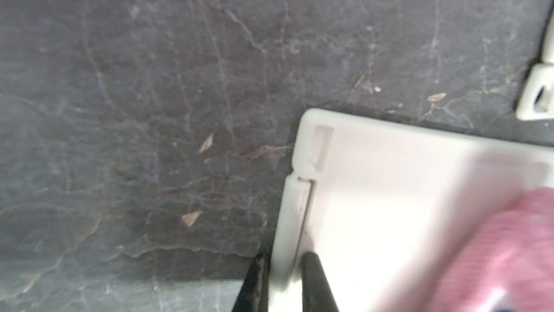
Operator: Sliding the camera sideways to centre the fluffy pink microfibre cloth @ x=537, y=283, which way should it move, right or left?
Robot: right
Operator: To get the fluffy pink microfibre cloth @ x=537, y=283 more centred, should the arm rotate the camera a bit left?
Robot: no
